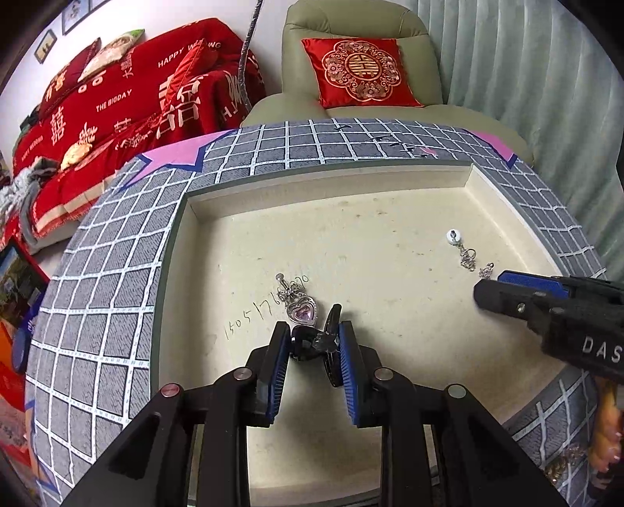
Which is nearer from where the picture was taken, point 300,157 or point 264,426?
point 264,426

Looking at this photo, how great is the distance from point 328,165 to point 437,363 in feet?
0.552

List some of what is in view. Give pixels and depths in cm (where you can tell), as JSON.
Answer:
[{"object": "heart earring", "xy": [302, 308], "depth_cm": 13.7}, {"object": "checked tablecloth", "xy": [101, 281]}]

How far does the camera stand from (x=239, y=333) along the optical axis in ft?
0.442

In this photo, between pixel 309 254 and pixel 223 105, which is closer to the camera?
pixel 309 254

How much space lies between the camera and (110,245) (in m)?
0.189

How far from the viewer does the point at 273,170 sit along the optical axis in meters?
0.243

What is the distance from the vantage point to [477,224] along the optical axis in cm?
19.0

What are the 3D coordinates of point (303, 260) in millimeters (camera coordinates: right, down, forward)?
(-8, -4, 165)

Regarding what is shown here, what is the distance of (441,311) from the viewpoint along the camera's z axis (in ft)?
0.454

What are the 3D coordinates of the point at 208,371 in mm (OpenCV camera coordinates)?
(-61, 60, 120)

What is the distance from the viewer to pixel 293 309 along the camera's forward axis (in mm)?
136

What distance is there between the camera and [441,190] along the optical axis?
0.217 meters

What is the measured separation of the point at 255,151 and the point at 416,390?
303mm

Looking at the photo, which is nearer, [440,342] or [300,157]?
[440,342]

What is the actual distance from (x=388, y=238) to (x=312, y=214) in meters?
0.064

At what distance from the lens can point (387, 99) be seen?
0.711 metres

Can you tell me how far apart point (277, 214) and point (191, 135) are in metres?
0.690
